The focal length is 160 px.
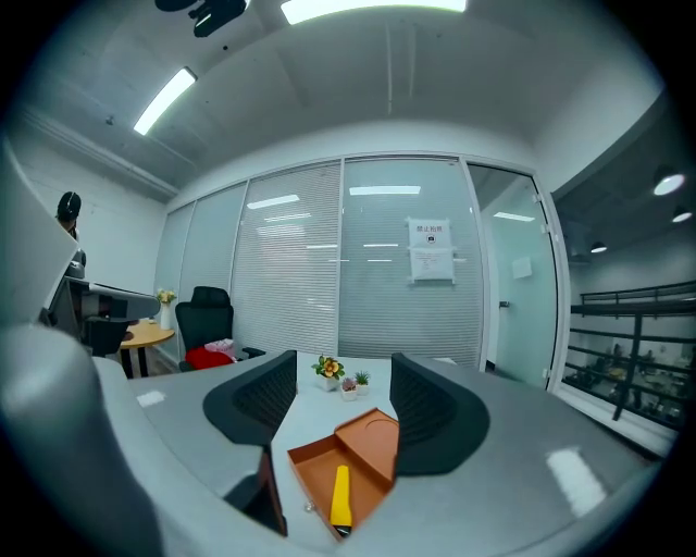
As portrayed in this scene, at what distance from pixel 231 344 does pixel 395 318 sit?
127.6cm

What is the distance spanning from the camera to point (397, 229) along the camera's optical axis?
3.813 ft

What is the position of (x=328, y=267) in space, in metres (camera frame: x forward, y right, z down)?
(1.224, -0.125, -0.062)

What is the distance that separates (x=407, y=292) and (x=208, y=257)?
79.93 inches

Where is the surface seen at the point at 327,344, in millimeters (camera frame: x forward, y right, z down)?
(1156, -131, 507)

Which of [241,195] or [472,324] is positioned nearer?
[472,324]

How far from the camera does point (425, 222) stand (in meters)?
1.122

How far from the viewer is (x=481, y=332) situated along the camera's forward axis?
961mm

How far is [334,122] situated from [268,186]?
1.017 meters

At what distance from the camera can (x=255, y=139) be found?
64.66 inches

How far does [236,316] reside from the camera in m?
1.352

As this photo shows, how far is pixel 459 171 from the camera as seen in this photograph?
1116 mm

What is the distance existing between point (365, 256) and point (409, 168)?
0.864m

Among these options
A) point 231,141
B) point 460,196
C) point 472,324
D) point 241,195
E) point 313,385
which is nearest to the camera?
point 313,385

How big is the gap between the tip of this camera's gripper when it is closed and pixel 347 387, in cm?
53.6

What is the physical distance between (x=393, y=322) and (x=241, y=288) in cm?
132.7

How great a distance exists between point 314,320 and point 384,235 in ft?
2.672

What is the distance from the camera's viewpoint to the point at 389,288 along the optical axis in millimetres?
1125

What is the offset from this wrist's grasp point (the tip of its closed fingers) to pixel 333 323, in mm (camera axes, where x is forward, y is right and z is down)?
(1061, -83, 298)

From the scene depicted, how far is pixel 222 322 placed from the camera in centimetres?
121.1

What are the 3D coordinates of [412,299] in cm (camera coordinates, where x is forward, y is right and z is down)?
(108.7, 46.4, 16.8)

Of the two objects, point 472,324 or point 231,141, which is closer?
point 472,324

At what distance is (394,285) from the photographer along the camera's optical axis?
112.3 centimetres

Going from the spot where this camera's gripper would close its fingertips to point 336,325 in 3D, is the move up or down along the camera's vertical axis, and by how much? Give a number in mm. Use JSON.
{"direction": "down", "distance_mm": 307}

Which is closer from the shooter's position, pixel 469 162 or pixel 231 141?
pixel 469 162

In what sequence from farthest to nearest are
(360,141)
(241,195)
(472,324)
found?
(241,195)
(360,141)
(472,324)

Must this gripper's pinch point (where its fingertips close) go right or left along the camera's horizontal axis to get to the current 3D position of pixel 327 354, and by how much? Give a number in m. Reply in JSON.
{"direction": "left", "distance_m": 0.124}
